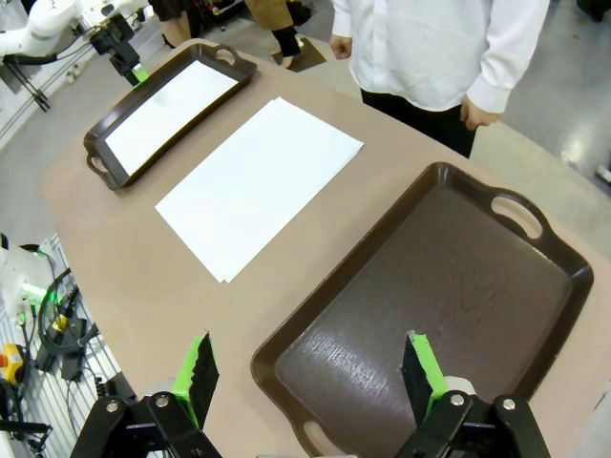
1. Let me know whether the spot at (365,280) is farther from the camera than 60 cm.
nope
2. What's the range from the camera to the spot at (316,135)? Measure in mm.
Approximately 562 mm.
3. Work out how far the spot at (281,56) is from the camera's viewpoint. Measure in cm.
I'd estimate 202.2 cm.
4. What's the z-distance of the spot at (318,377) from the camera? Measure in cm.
39.1 cm, roughly.
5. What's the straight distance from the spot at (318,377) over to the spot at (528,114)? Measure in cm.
It comes to 182.2 cm.
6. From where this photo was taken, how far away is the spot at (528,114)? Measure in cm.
Looks like 149.9 cm.
